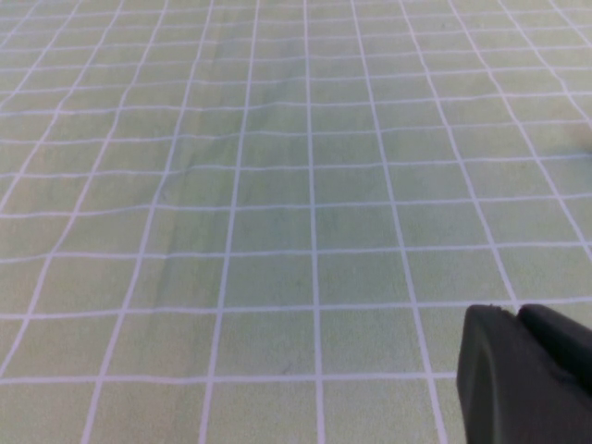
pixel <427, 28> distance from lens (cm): 53
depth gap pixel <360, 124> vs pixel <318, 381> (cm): 16
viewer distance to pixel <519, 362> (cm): 9
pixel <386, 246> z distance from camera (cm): 31
